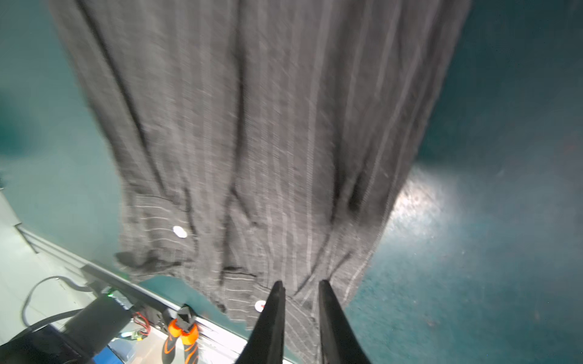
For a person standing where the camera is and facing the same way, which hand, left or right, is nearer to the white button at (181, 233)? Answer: left
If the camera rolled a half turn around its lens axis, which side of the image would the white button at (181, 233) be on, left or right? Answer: right
